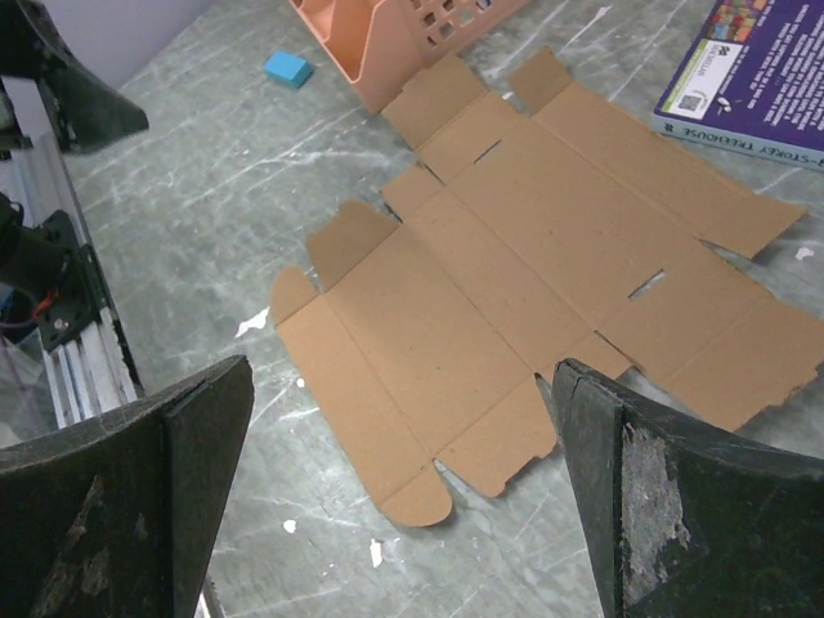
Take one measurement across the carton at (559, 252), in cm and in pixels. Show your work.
Physical size ≈ 36.6 cm
Edge pixels: (282, 339), (750, 193)
Apparent size = √((750 - 282)² + (339 - 193)²) = 490 px
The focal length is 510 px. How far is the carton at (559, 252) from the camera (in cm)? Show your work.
Depth = focal length × physical size / apparent size = 510 × 36.6 / 490 = 38.1 cm
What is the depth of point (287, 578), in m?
0.348
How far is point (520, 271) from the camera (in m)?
0.374
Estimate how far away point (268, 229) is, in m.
0.490
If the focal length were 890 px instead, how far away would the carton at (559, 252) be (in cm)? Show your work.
Depth = focal length × physical size / apparent size = 890 × 36.6 / 490 = 66.5 cm
